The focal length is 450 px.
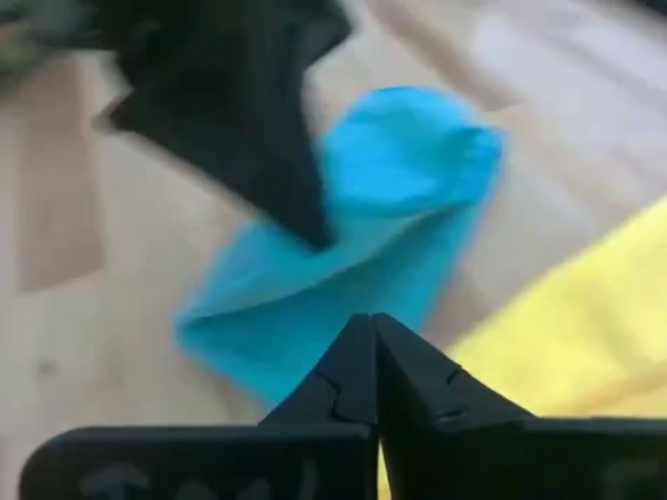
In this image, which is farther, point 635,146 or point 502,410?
point 635,146

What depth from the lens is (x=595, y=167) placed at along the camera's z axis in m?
0.282

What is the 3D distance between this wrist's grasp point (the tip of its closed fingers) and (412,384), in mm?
39

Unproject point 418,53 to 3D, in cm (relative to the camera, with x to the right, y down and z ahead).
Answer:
(7.2, -16.5, 37.8)

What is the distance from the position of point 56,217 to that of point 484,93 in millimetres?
304

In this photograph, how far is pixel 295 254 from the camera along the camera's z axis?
0.239 m

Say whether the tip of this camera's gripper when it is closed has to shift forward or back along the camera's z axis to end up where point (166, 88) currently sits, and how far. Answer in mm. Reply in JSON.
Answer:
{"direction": "forward", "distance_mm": 21}

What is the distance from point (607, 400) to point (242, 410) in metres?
0.153

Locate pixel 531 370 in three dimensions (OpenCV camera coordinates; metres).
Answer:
(0.086, 0.052, 0.197)

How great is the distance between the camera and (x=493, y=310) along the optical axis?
0.219 metres

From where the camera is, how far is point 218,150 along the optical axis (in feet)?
0.468

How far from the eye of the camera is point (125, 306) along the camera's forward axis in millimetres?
226

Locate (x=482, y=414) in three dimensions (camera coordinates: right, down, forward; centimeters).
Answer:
(2.0, 2.2, 6.1)

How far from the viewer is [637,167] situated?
0.923 feet

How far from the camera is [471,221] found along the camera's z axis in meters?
0.254

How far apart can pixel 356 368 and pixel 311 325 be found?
0.143m

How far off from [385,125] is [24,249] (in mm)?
229

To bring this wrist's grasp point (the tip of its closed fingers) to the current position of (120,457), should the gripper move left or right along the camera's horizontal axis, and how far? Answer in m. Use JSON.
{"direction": "left", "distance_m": 0.025}

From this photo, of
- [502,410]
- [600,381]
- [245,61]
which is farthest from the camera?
[600,381]

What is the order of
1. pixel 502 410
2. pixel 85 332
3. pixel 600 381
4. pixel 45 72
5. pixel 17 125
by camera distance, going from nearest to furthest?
pixel 502 410, pixel 600 381, pixel 85 332, pixel 17 125, pixel 45 72

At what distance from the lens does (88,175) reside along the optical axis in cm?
29.1

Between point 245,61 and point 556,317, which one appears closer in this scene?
point 245,61

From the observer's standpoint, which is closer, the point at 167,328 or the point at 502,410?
the point at 502,410

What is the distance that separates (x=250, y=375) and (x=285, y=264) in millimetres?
61

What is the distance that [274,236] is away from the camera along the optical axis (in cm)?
24.7

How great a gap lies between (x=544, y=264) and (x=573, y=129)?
0.125m

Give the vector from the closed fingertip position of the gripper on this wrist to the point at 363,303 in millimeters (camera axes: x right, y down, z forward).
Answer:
(6, 7, 114)
